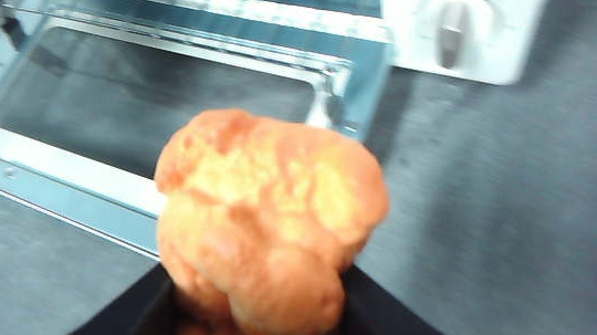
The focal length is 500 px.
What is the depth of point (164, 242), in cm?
11.0
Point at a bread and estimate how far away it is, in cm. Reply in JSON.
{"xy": [271, 198], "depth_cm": 10.6}
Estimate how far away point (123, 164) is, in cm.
35.3
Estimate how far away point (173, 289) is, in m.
0.104
